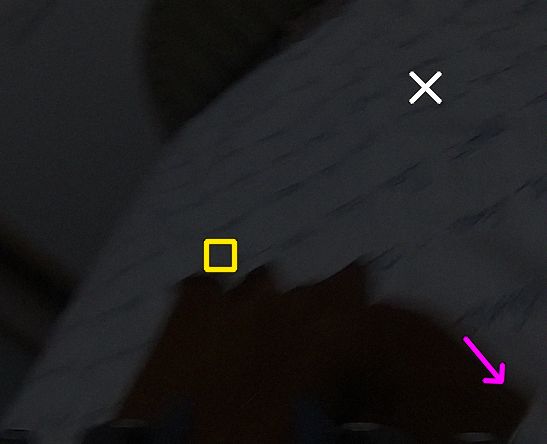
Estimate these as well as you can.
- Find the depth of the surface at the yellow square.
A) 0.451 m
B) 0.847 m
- A) 0.451 m
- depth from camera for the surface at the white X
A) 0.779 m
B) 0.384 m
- B) 0.384 m
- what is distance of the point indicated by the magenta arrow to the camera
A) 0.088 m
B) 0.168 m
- B) 0.168 m
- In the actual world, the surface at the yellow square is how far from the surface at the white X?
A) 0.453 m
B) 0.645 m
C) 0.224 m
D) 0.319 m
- C) 0.224 m
